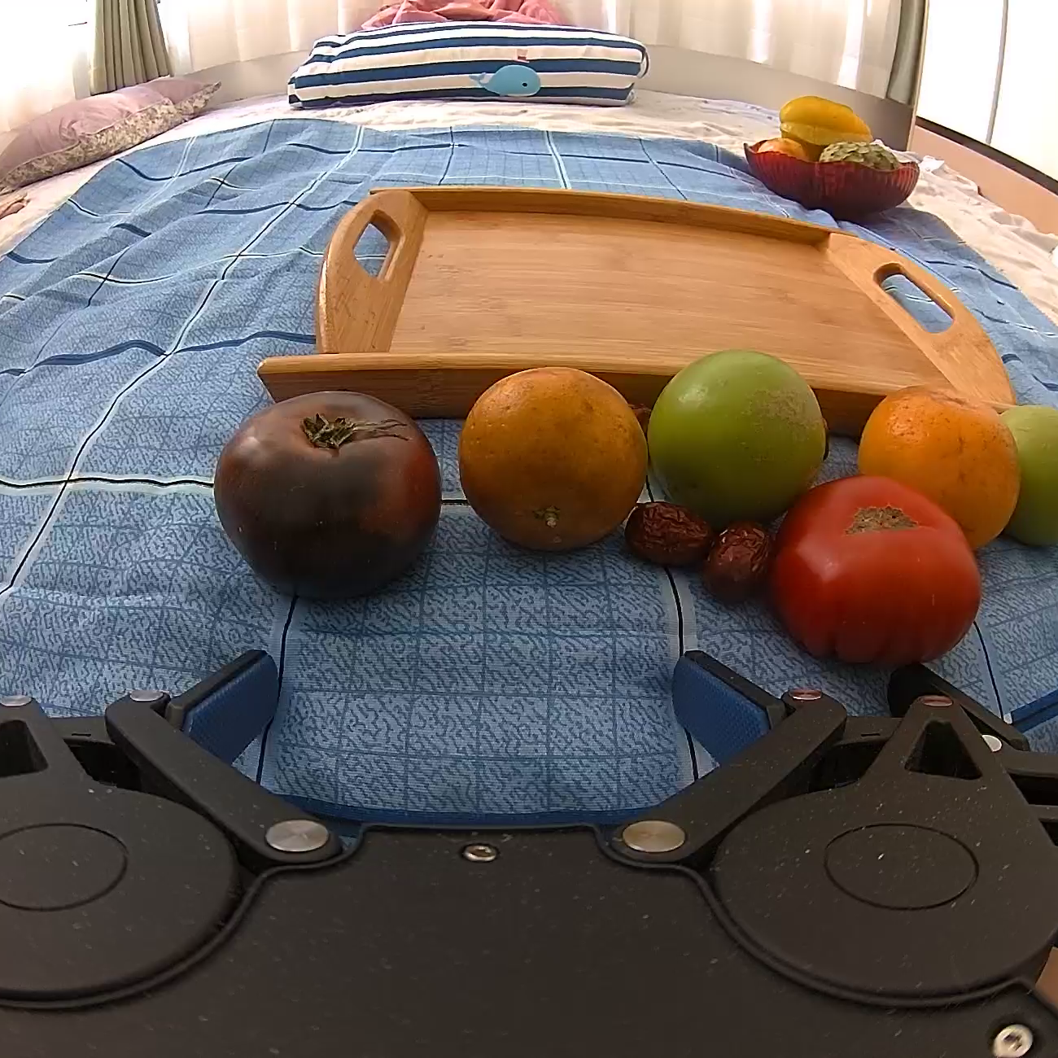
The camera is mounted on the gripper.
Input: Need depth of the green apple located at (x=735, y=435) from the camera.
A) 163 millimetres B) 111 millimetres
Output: A)
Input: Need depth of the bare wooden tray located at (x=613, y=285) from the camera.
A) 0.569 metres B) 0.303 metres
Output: B)
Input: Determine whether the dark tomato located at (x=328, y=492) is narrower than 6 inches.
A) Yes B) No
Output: A)
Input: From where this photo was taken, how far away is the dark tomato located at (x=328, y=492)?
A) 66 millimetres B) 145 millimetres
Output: B)
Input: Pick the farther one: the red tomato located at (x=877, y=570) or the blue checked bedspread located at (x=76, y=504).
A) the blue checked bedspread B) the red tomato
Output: A)
